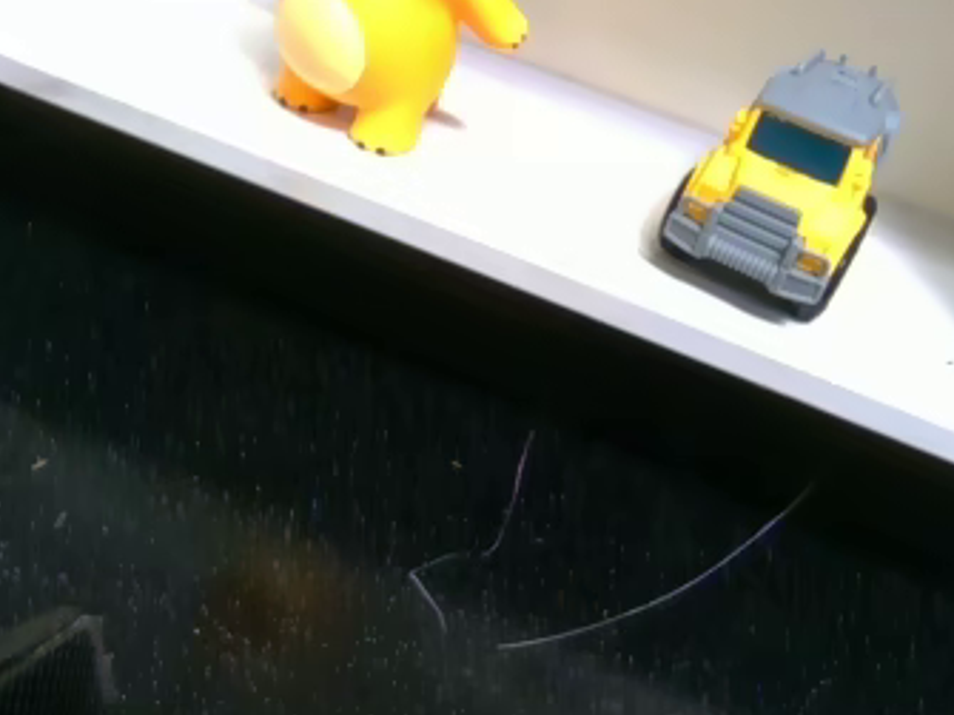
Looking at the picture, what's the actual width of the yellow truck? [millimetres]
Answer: approx. 53 mm
